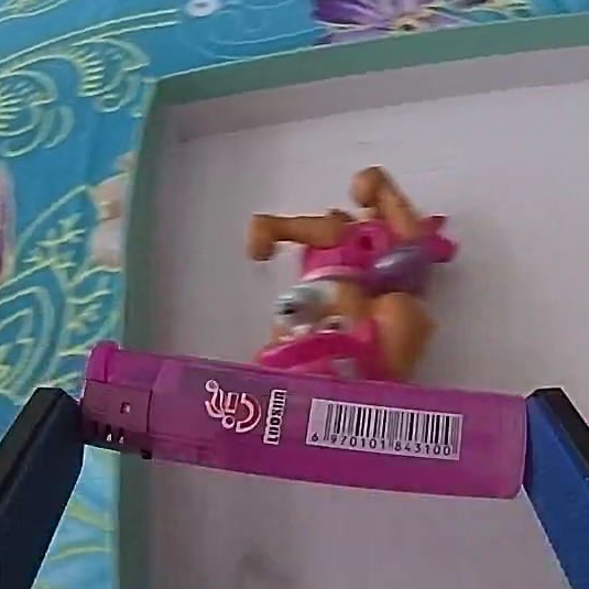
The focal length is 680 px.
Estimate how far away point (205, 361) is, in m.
0.120
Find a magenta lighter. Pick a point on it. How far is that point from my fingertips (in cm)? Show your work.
Where the fingertips would meet: pixel (298, 406), depth ≈ 12.9 cm
Magenta lighter: pixel (171, 408), depth ≈ 11.5 cm
Forward = object depth - fingertip depth = 11.5 - 12.9 = -1.4 cm
Right of the fingertips ≈ -2.3 cm
Down from the fingertips ≈ -0.3 cm
Straight-line distance = sqrt(forward^2 + right^2 + down^2) = sqrt((-1.4)^2 + (-2.3)^2 + (-0.3)^2) = 2.7 cm
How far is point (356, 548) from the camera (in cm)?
15.7
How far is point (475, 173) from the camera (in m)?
0.222
